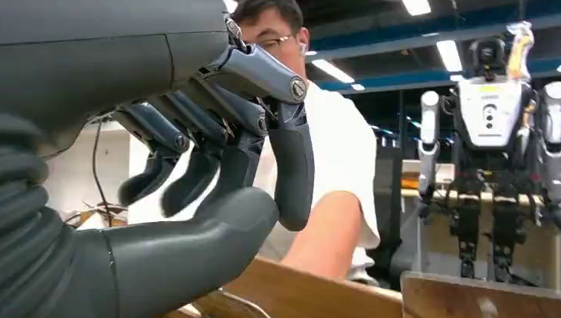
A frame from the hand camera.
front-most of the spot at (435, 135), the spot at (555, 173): the spot at (555, 173)
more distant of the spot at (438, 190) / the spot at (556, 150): the spot at (438, 190)
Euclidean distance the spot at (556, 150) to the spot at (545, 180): 0.5 ft
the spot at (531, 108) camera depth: 5.4 ft
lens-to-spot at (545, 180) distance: 5.4 ft
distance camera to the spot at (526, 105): 5.4 ft
